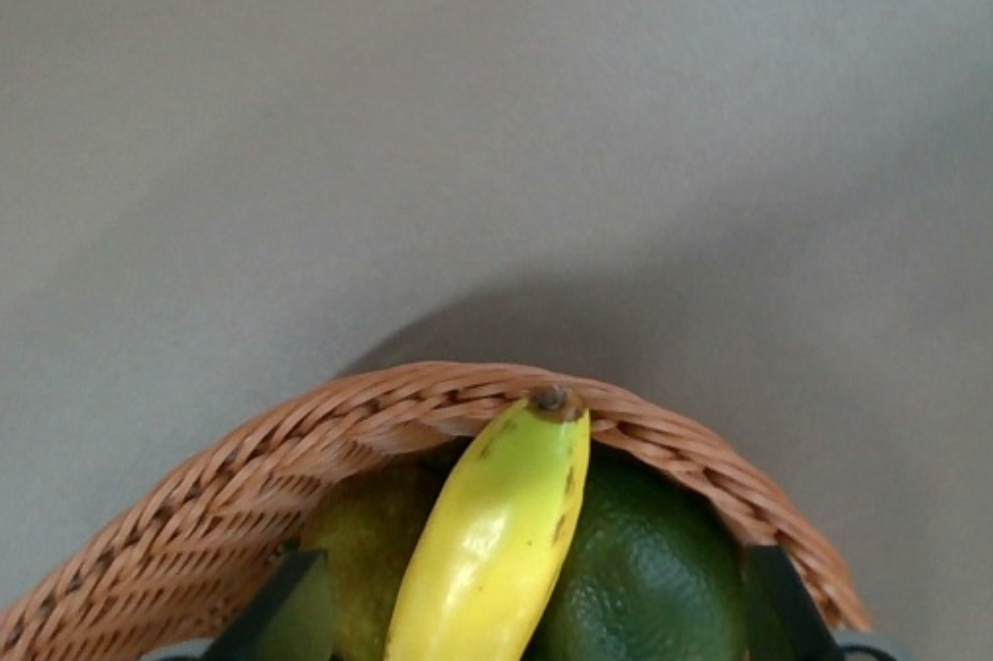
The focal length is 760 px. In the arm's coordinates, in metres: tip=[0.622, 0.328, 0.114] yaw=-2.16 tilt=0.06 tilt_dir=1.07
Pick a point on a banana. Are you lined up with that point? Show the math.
Banana: at (497, 532)
Spot straight below the gripper: (546, 528)
Offset right in the image ≈ -0.012 m
Offset up in the image ≈ -0.001 m
Image right, in the arm's axes = (cos(yaw), sin(yaw)) = (cos(-2.16), sin(-2.16)) = (-0.556, -0.831)
Image up, in the arm's axes = (-sin(yaw), cos(yaw)) = (0.831, -0.556)
Move = offset right × image right + offset up × image up = -0.012 × (-0.556, -0.831) + (-0.001) × (0.831, -0.556) = (0.006, 0.011) m
New position = tip + move = (0.622, 0.328) + (0.006, 0.011) = (0.628, 0.339) m
Length of the move = √(0.006² + 0.011²) = 0.013 m
Lined up (within 0.02 m)? 0.013 < 0.02, so yes
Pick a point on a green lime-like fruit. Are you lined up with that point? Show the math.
Green lime-like fruit: at (642, 628)
Spot straight below the gripper: (546, 528)
Offset right in the image ≈ 0.023 m
Offset up in the image ≈ -0.039 m
Image right, in the arm's axes = (cos(yaw), sin(yaw)) = (cos(-2.16), sin(-2.16)) = (-0.556, -0.831)
Image up, in the arm's axes = (-sin(yaw), cos(yaw)) = (0.831, -0.556)
Move = offset right × image right + offset up × image up = 0.023 × (-0.556, -0.831) + (-0.039) × (0.831, -0.556) = (-0.045, 0.003) m
New position = tip + move = (0.622, 0.328) + (-0.045, 0.003) = (0.577, 0.331) m
Length of the move = √((-0.045)² + 0.003²) = 0.045 m
Lined up (within 0.02 m)? 0.045 ≥ 0.02, so no
